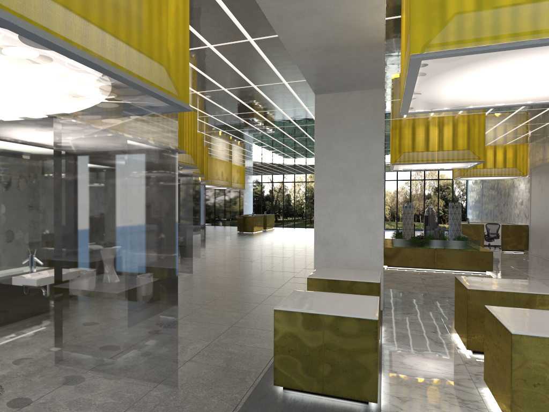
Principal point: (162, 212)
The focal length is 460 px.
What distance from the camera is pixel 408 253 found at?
18108 mm

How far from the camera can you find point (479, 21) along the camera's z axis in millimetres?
4647

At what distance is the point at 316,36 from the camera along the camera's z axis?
7.62m

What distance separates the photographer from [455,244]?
17.7 m

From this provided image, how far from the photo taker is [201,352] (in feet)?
25.9

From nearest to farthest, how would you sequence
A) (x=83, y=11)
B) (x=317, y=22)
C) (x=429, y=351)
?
(x=83, y=11) < (x=317, y=22) < (x=429, y=351)

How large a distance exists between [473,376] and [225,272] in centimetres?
1066

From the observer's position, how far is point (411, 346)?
8287 mm

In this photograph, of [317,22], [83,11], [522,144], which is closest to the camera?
[83,11]

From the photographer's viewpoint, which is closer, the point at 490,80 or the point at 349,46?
the point at 490,80

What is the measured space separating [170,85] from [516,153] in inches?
1073

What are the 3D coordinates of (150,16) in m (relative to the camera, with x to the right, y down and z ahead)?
(-0.14, -2.27, 5.30)

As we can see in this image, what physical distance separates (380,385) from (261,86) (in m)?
8.81

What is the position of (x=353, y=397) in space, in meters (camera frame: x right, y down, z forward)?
(2.39, 2.34, 5.79)

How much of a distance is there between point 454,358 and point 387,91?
857cm

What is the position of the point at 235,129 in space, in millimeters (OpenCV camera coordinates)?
(3242, -3722, 20428)

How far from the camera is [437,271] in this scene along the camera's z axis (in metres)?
17.7

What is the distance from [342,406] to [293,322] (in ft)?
3.82

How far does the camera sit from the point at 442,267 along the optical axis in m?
17.6

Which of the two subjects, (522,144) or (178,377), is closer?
(178,377)

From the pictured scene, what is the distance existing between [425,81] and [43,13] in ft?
16.0

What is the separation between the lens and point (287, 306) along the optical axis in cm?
634

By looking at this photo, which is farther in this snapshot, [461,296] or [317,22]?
[461,296]
